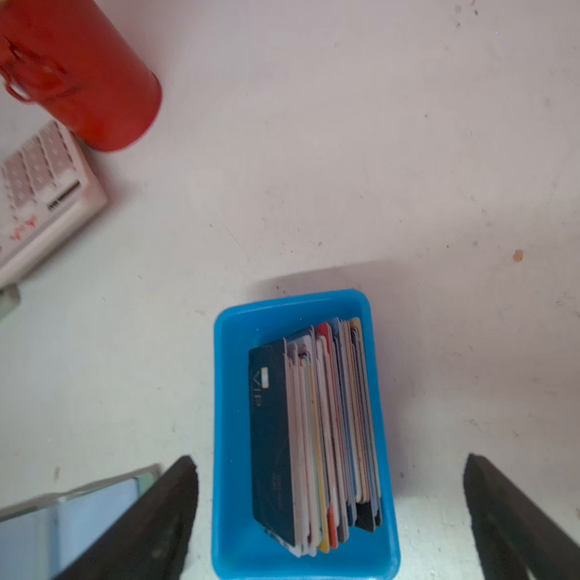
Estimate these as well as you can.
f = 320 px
(1) Where is the bright blue tray at x=228, y=401 left-right relative to the gripper fingers, and how far, in cm? A rough figure will do. Leave out the unit. Use signs: + is left.
Solution: 5
(2) The bright blue tray at x=228, y=401 — how far ahead of the fingertips along the approach axis, in cm? A rough figure will do. Leave out the unit.
Solution: 8
(3) Along the gripper's pointing direction, would the credit cards at x=313, y=431 lie beyond a 2 cm advance?
Solution: Yes.
